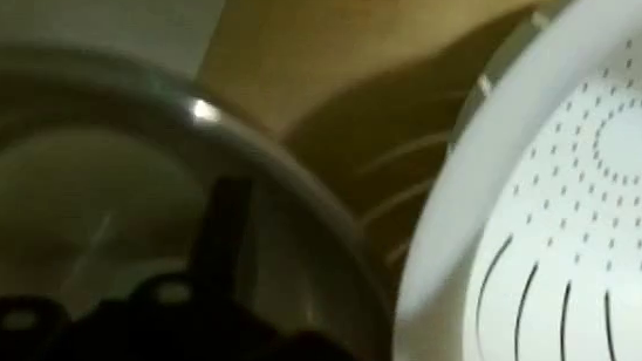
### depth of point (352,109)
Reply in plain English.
In camera coordinates, point (352,109) has a depth of 14.7in.

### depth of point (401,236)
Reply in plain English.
In camera coordinates, point (401,236) has a depth of 15.6in.

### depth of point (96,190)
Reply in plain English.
In camera coordinates, point (96,190) has a depth of 14.0in.

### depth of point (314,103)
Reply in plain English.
In camera coordinates, point (314,103) has a depth of 14.6in.

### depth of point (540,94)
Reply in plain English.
In camera coordinates, point (540,94) has a depth of 8.5in.

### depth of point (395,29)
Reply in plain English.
In camera coordinates, point (395,29) has a depth of 14.2in.

